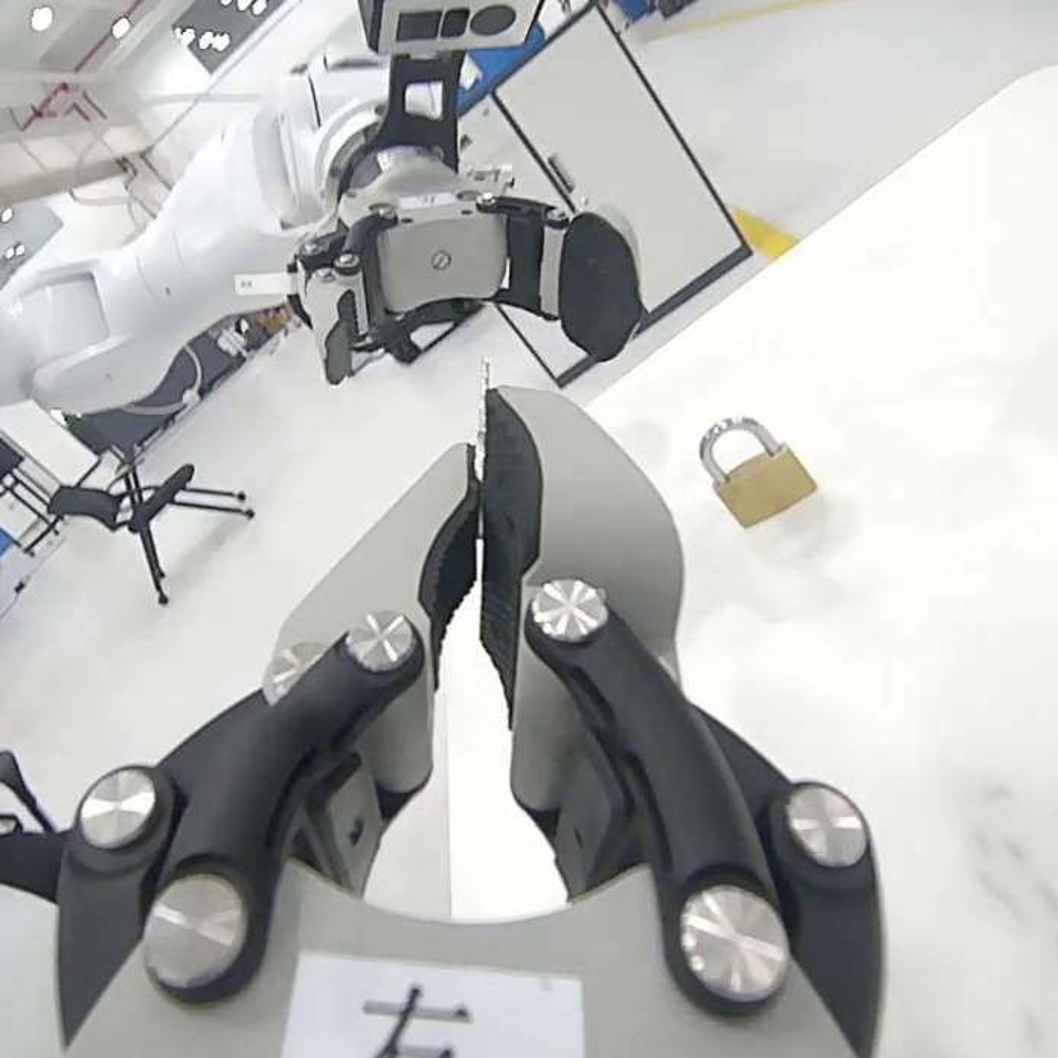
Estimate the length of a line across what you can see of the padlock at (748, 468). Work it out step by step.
Actual size ≈ 4.1 cm
Edge pixels: (717, 491), (783, 445)
Size in the image = sqrt((783 - 717)^2 + (491 - 445)^2) = 80 px
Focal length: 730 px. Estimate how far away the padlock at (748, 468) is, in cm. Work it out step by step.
Depth = focal length * actual size / size in the image = 730 * 4.1 / 80 = 37.4 cm
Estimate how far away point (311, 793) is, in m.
0.074
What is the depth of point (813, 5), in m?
3.579
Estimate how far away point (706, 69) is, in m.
3.987
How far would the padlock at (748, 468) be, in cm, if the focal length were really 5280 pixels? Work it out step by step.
Depth = focal length * actual size / size in the image = 5280 * 4.1 / 80 = 270.6 cm
